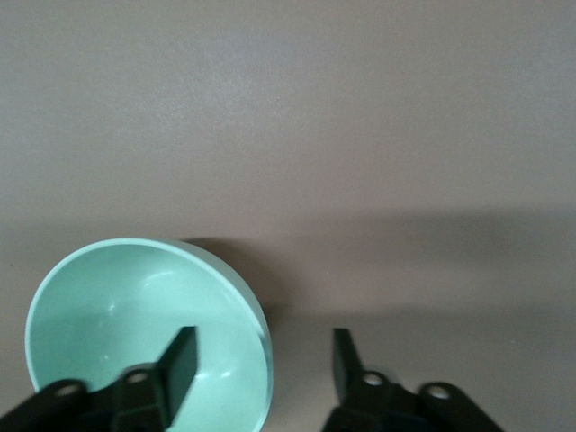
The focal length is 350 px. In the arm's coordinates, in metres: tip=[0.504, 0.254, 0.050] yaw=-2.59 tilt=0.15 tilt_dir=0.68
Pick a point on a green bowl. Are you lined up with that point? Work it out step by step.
Green bowl: at (117, 306)
Going straight down, the gripper lands at: (269, 338)
Offset right in the picture ≈ -0.102 m
Offset up in the picture ≈ -0.001 m
Picture right, in the arm's axes = (cos(yaw), sin(yaw)) = (cos(-2.59), sin(-2.59)) = (-0.852, -0.524)
Picture up, in the arm's axes = (-sin(yaw), cos(yaw)) = (0.524, -0.852)
Move = offset right × picture right + offset up × picture up = -0.102 × (-0.852, -0.524) + (-0.001) × (0.524, -0.852) = (0.086, 0.054) m
New position = tip + move = (0.504, 0.254) + (0.086, 0.054) = (0.590, 0.308) m
Length of the move = √(0.086² + 0.054²) = 0.102 m
Lined up (within 0.02 m)? 0.102 ≥ 0.02, so no
